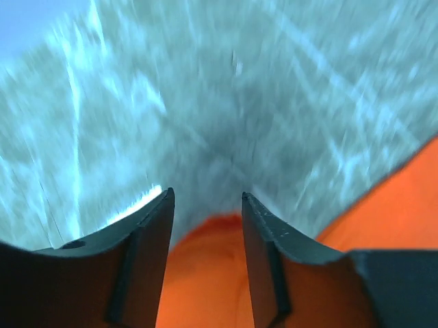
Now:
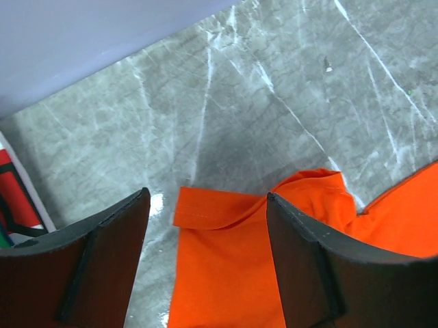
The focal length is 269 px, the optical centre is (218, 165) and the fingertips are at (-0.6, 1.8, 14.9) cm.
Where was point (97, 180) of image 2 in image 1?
out of view
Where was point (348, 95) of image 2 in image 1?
[270, 99]
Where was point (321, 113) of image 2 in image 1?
[236, 130]
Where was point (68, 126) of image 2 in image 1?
out of view
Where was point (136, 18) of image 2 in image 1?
out of view
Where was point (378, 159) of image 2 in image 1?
[319, 179]
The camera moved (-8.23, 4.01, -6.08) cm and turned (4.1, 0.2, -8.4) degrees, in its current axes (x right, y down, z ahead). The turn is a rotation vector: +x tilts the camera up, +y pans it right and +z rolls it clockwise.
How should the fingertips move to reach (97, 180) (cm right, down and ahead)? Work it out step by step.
Same point in image 1: out of view, so can't triangulate
Estimated depth ≈ 23.6 cm
Right of the camera = (x − centre x) × depth / focal length = (97 − 218) × 23.6 / 269 = -10.6 cm
Down from the camera = (y − centre y) × depth / focal length = (180 − 165) × 23.6 / 269 = 1.3 cm
Offset = (right, down, depth) − fingertips = (-10.6, 1.3, 23.6) − (-0.6, 1.8, 14.9) = (-10.0, -0.5, 8.7) cm
Would the fingertips close on that exact spot? no
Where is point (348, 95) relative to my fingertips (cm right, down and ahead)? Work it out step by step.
Same point in image 1: (270, 99)
Lens distortion: small
Corrected for the turn = (270, 99) rotated by (-4.1, -0.2, 8.4) degrees = (276, 127)
Parallax in x = 276 − 348 = -72 px
Pixels from centre = 276 − 218 = 58 px
Depth = (focal length × move right − pixels from centre × move ahead) / parallax = (269 × (-8.23) − 58 × (-6.08)) / (-72) = (-2213.87 − (-352.64)) / (-72) = -1861.23 / (-72) = 25.9 cm
Right of the camera ≈ 12.7 cm
Down from the camera ≈ -6.8 cm
Offset = (right, down, depth) − fingertips = (12.7, -6.8, 25.9) − (-0.6, 1.8, 14.9) = (13.3, -8.6, 11.0) cm
Would the fingertips close on that exact spot? no
